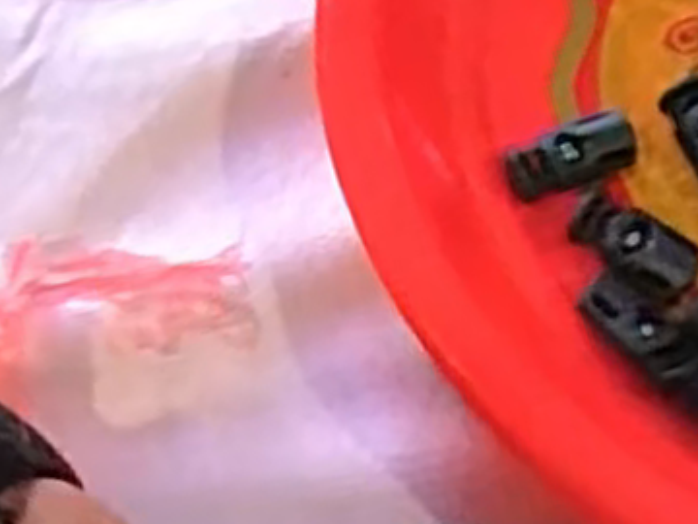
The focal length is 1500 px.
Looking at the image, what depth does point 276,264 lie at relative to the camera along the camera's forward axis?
32.1 centimetres

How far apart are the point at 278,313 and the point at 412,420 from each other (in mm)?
35

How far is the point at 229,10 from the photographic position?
1.133 feet

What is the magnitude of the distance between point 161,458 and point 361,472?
1.59 inches

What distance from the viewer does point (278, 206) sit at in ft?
1.071

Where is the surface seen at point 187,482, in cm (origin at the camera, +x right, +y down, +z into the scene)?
(-3.3, 4.4, 30.4)

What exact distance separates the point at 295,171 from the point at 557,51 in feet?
0.220

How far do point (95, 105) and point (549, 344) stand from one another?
4.48 inches

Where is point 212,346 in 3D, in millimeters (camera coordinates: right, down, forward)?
(-28, 18, 313)

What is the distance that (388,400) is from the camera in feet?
1.028

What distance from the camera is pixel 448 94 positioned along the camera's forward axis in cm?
32.5

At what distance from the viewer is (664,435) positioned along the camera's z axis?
0.295m

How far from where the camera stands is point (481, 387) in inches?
11.51

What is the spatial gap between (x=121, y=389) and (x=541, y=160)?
0.102m

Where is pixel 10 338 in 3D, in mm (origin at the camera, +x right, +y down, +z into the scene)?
(-70, 16, 306)

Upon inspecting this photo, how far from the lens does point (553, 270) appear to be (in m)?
0.320

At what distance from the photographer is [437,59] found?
1.069 feet
